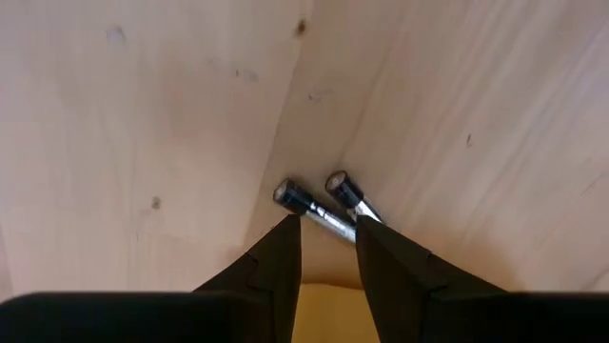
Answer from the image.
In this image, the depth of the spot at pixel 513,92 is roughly 106 mm.
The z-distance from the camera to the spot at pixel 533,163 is 122 mm.
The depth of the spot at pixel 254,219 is 125 mm.
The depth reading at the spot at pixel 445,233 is 137 mm.
